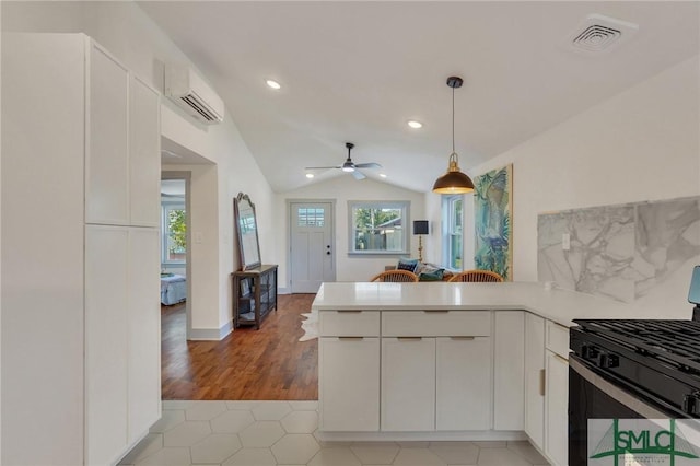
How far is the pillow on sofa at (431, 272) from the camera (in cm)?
407.8
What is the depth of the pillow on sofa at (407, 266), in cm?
566.2
